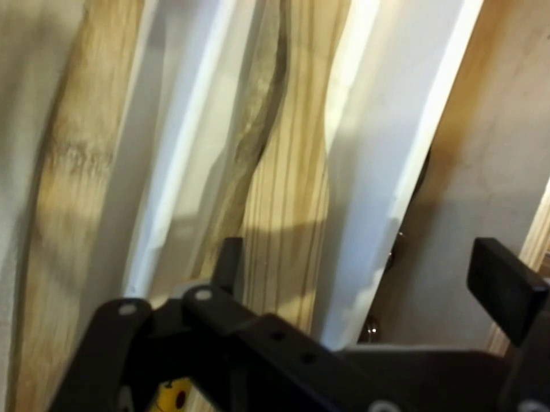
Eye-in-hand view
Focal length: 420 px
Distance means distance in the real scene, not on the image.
distance pixel (237, 193) to pixel (278, 226)	2.4 cm
distance pixel (238, 380) to pixel (311, 81)	13.1 cm
distance pixel (141, 126) to pixel (342, 300)	11.8 cm
estimated depth of pixel (278, 226)	18.6 cm
distance from camera to pixel (311, 81)	18.4 cm
